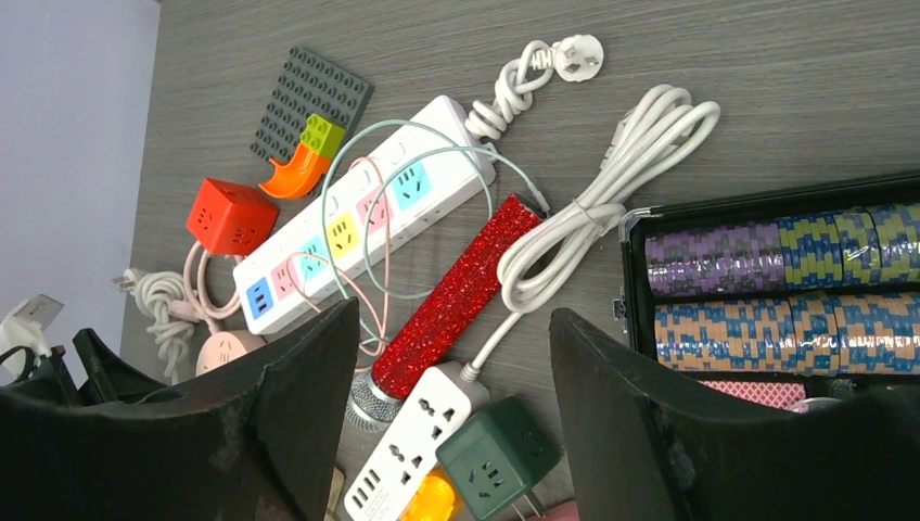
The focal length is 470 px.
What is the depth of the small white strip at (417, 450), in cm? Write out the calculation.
Physical size ≈ 4.9 cm
Endpoints: (389, 428), (436, 464)
Apparent size = √((436 - 389)² + (464 - 428)²) = 59 px
Distance = focal length · physical size / apparent size = 470 · 4.9 / 59 = 39.0 cm
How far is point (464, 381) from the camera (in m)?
0.360
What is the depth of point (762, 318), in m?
0.245
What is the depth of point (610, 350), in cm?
10.4
